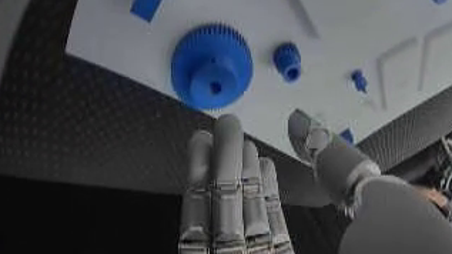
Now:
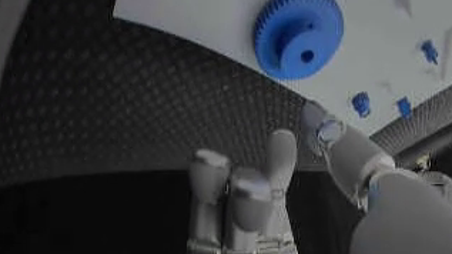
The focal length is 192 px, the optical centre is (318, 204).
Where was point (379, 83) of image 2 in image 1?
[313, 114]
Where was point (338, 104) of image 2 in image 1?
[274, 135]
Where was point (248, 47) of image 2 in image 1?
[167, 81]
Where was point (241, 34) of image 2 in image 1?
[161, 70]
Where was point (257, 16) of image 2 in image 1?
[172, 55]
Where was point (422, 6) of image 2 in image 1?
[340, 33]
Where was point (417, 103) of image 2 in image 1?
[361, 137]
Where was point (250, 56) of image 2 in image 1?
[169, 88]
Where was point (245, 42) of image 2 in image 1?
[165, 76]
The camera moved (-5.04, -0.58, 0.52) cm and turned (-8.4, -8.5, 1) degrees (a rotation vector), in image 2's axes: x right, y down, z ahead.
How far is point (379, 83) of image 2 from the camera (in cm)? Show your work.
Same point in image 1: (313, 114)
Lens distortion: too large to triangulate
Depth ~ 21.0 cm
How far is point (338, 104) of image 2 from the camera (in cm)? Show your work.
Same point in image 1: (274, 135)
Lens distortion: too large to triangulate
Depth ~ 22.3 cm
